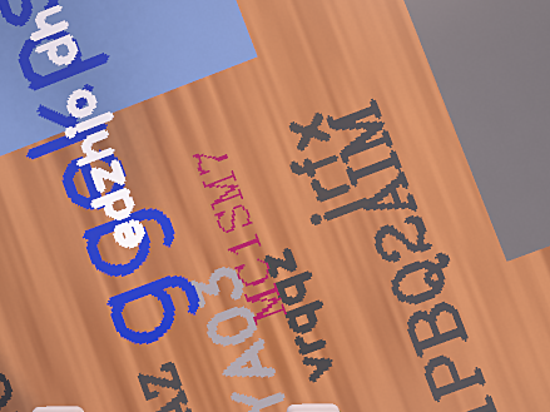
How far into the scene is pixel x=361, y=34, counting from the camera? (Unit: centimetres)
16 centimetres or so.
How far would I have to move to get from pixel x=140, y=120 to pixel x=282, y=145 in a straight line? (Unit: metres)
Best guess: 0.04 metres.
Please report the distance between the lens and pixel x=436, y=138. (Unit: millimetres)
I'd say 157 millimetres.
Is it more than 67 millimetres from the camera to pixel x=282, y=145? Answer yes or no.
Yes.
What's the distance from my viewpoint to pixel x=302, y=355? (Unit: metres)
It's 0.15 metres away.
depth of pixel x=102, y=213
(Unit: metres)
Pixel x=102, y=213 sits about 0.15 metres away.
